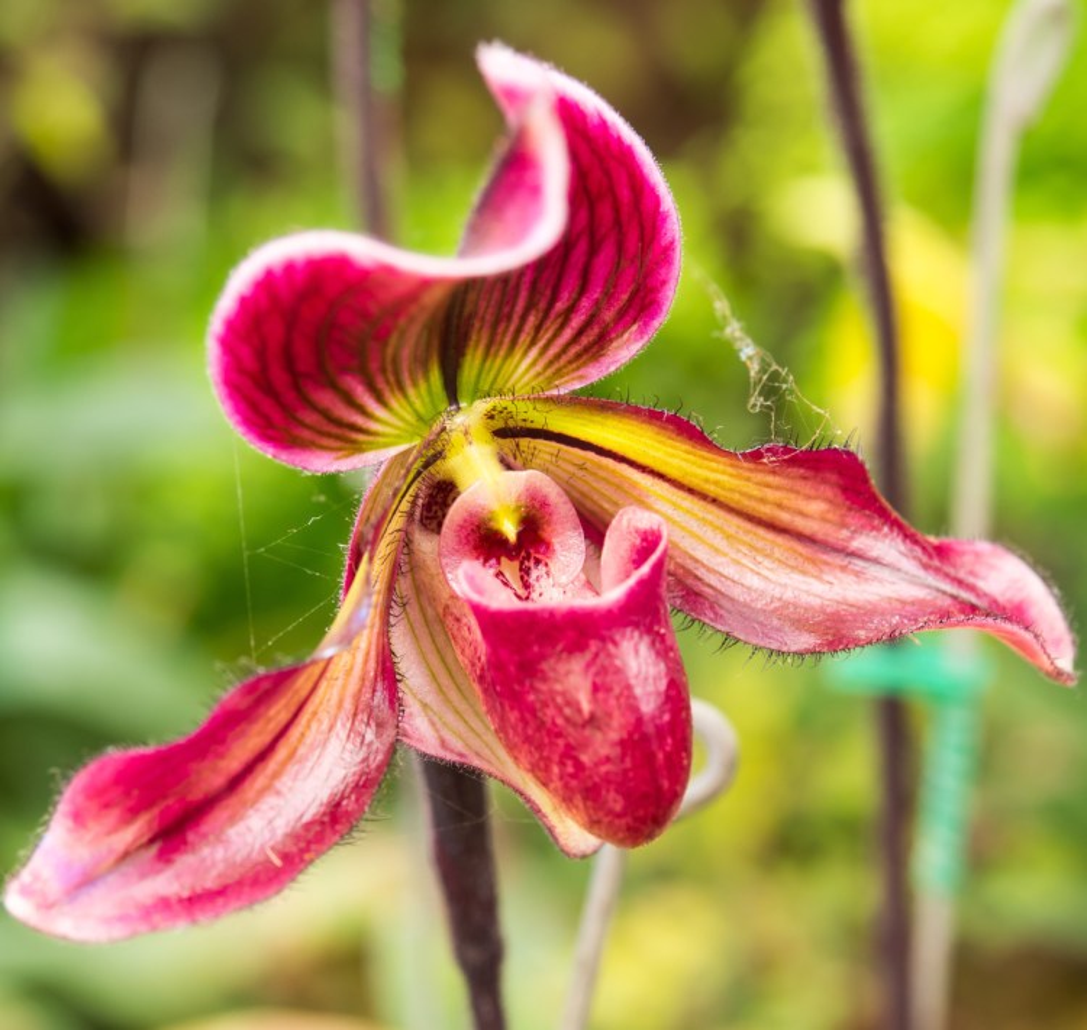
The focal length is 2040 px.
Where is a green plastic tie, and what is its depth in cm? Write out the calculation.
Position in the image: (942, 746)
Edge pixels: (916, 642), (954, 891)
Span in the image = √((954 - 916)² + (891 - 642)²) = 252 px
True span ≈ 2.7 cm
Distance = focal length · true span / span in the image = 2040 · 2.7 / 252 = 21.9 cm
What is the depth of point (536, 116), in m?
0.124
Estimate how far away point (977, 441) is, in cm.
21.1
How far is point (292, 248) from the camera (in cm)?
12.5
